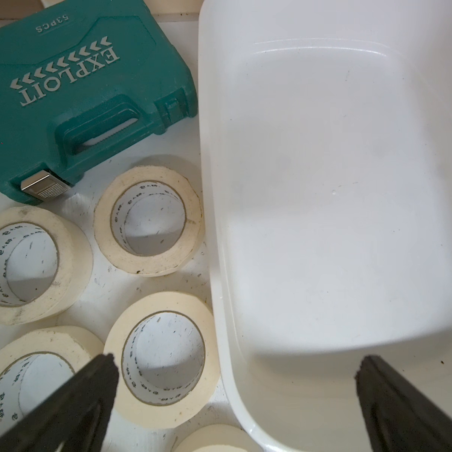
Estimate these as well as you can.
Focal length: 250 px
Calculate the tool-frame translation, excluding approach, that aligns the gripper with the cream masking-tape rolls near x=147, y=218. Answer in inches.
The alignment correction needed for the cream masking-tape rolls near x=147, y=218 in the tool frame is 4.4 inches left and 1.8 inches down.
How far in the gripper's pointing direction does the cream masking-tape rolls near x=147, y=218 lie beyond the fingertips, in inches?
Counting only the direction the gripper points, the cream masking-tape rolls near x=147, y=218 is ahead of the jaw tips by 8.6 inches.
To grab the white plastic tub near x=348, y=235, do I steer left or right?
Measured against the claw, the white plastic tub near x=348, y=235 lies right.
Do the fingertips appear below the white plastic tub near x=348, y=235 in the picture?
Yes.
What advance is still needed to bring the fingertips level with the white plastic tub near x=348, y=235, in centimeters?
Looking down the gripper's axis, the fingertips are behind the white plastic tub near x=348, y=235 by 21.5 centimeters.
